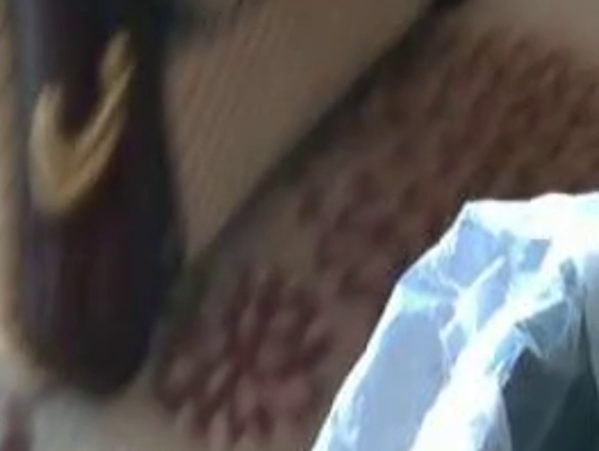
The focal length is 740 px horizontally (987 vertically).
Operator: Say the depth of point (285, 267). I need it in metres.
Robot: About 0.976 m.
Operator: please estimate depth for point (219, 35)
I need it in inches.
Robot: About 31.3 in.
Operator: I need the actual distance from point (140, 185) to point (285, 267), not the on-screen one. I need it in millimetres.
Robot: About 266 mm.
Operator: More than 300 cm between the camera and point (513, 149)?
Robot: No.
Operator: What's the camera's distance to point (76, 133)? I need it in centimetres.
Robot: About 66.1 cm.
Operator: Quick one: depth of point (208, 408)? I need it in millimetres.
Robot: About 851 mm.
